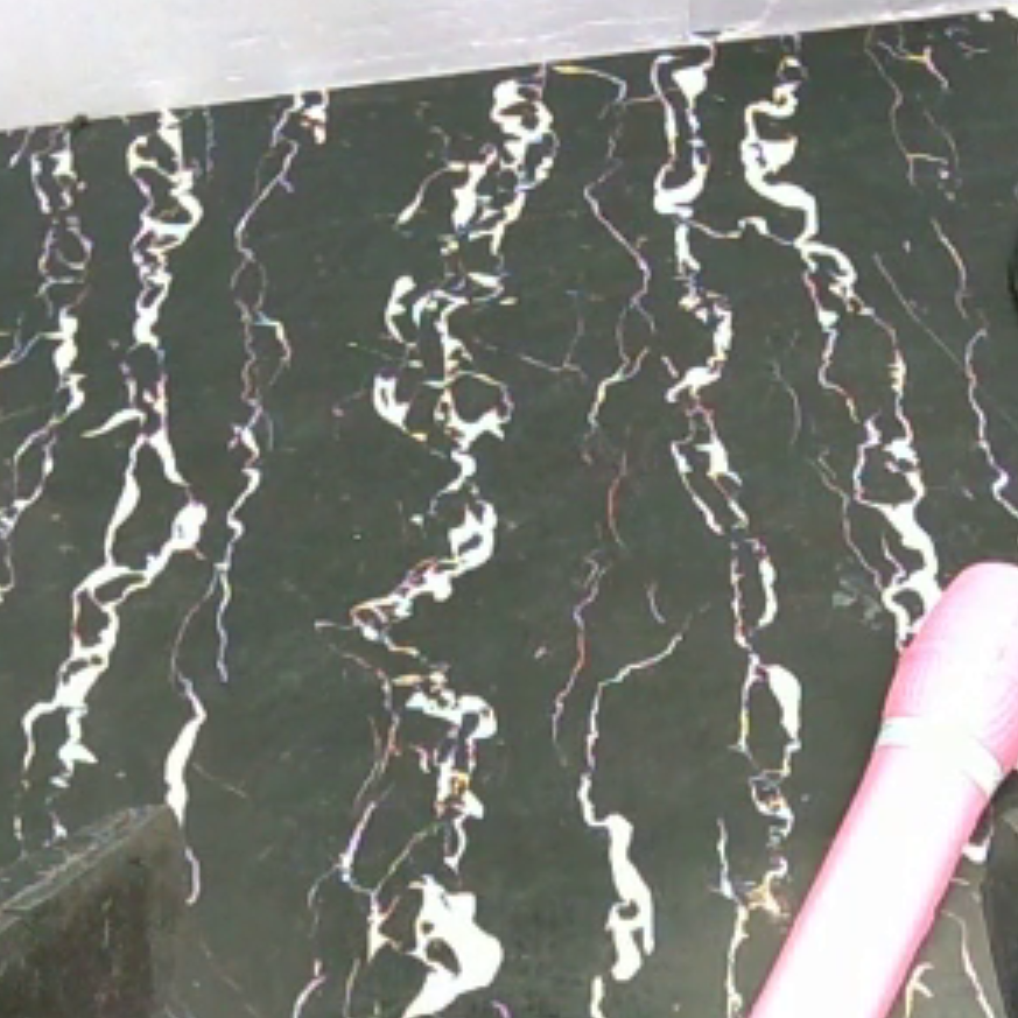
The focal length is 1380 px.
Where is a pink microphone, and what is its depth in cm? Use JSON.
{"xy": [981, 669], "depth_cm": 39.3}
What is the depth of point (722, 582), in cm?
46.5
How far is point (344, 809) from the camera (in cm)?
43.5
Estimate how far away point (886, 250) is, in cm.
53.7
